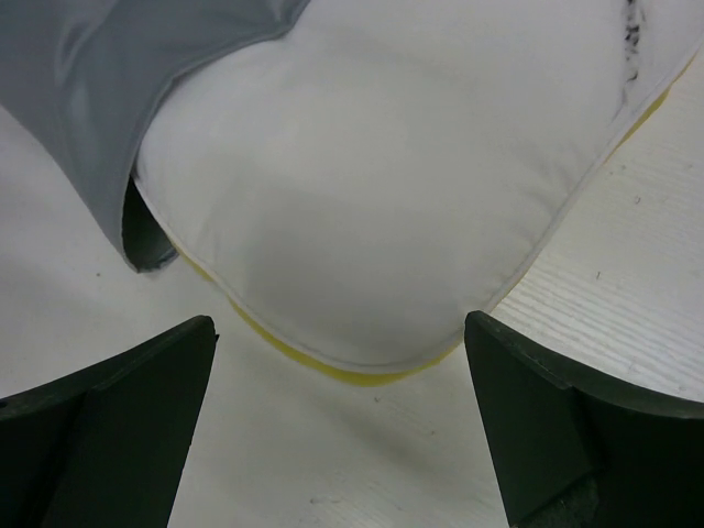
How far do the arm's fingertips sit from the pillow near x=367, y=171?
68 mm
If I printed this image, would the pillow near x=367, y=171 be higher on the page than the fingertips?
yes
